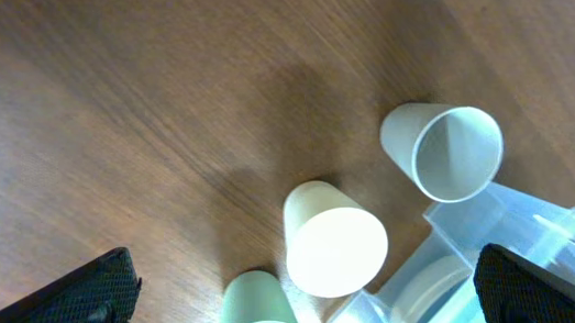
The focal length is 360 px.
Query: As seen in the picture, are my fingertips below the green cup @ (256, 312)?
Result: no
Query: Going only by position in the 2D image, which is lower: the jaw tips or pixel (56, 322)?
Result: pixel (56, 322)
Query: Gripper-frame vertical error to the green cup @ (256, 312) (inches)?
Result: 7 in down
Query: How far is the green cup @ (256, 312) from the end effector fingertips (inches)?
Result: ~9 in
